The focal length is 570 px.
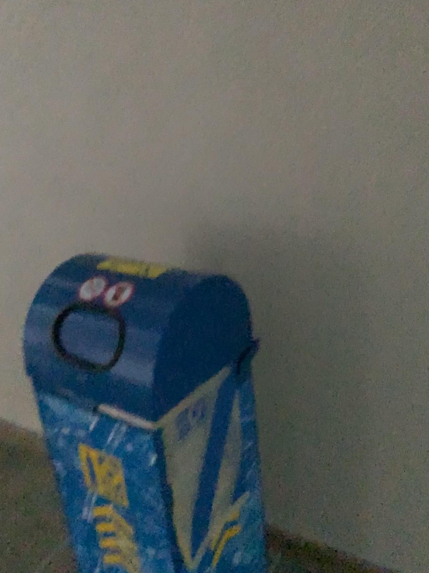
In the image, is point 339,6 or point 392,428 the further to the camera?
point 392,428

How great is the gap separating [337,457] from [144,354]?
2.70 feet

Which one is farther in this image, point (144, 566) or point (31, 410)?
point (31, 410)

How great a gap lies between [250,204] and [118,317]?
509 millimetres

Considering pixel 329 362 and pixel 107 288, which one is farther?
pixel 329 362

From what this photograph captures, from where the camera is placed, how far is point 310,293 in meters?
1.47

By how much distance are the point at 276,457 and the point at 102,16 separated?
1.34m

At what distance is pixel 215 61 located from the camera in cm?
134

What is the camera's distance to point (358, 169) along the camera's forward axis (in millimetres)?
1271

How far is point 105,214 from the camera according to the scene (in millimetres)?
1736

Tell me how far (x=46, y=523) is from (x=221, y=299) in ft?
4.27

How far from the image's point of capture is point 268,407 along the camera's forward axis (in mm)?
1668

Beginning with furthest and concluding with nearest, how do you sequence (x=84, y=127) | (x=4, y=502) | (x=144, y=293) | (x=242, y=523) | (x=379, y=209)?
(x=4, y=502)
(x=84, y=127)
(x=242, y=523)
(x=379, y=209)
(x=144, y=293)

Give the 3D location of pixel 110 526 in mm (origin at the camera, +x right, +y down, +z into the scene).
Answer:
(-249, 571, 1382)

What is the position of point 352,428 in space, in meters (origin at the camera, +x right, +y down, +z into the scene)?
(0.38, 0.39, 1.57)

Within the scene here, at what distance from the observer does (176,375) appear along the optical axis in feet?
3.69

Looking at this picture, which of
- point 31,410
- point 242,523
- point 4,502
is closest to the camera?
point 242,523

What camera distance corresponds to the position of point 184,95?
4.67ft

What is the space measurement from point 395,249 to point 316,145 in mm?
298

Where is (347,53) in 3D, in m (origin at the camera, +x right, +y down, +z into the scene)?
(0.28, -0.49, 1.18)

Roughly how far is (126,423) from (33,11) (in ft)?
3.83

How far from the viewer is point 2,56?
1.69 m

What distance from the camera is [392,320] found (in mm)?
1379
